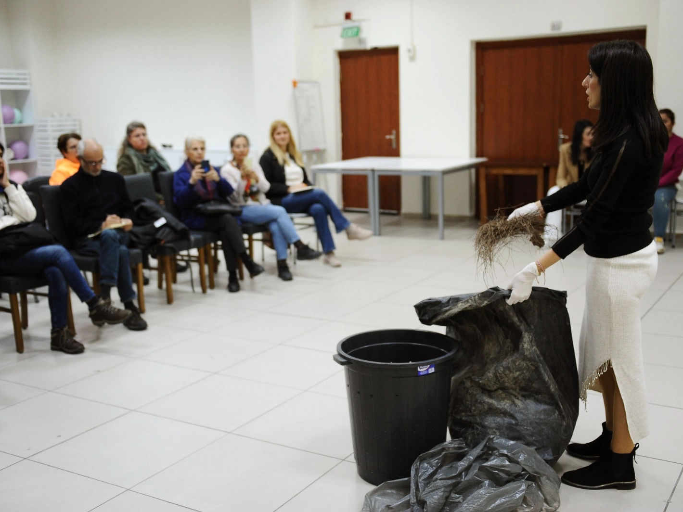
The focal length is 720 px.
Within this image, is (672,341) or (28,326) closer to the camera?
(672,341)

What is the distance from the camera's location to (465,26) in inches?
303

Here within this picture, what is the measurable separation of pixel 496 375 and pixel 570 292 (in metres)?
2.68

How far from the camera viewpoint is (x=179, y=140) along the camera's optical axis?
960cm

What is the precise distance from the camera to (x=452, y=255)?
6.34m

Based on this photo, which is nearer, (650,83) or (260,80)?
(650,83)

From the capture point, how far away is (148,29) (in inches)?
375

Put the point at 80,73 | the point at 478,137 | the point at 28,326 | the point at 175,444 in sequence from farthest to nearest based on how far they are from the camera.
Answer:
the point at 80,73 → the point at 478,137 → the point at 28,326 → the point at 175,444

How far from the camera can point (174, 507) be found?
8.01ft

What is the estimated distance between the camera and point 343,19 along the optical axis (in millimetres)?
8360

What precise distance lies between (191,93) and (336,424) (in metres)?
7.21

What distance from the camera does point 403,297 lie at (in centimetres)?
501

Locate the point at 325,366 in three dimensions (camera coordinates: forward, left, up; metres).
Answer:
(3.74, 0.08, -0.58)

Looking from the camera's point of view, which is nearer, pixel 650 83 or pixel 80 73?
pixel 650 83

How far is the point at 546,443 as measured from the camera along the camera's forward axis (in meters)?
2.46

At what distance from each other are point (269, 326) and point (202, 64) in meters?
5.74

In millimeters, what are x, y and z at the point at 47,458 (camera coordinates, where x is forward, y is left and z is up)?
(2839, 1155, -797)

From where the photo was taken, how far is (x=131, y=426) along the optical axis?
311 cm

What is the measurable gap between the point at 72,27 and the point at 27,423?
27.3 ft

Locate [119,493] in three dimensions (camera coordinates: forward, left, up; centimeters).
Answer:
(255, 79, -84)

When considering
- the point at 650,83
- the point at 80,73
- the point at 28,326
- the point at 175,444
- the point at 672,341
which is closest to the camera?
the point at 650,83

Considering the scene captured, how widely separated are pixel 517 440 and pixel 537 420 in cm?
10

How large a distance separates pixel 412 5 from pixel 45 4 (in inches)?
213
